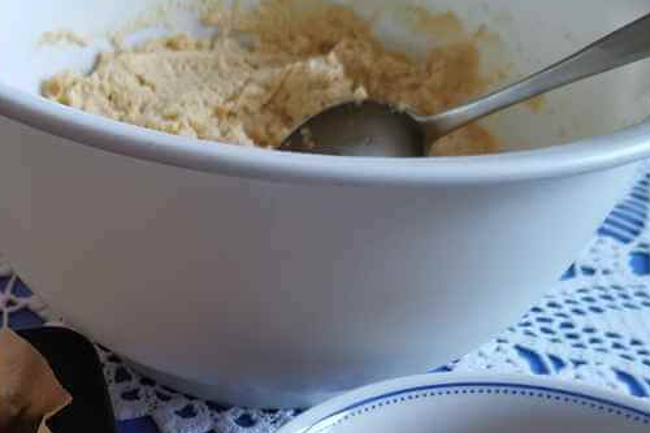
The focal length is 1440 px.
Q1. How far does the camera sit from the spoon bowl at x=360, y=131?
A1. 44.7 cm

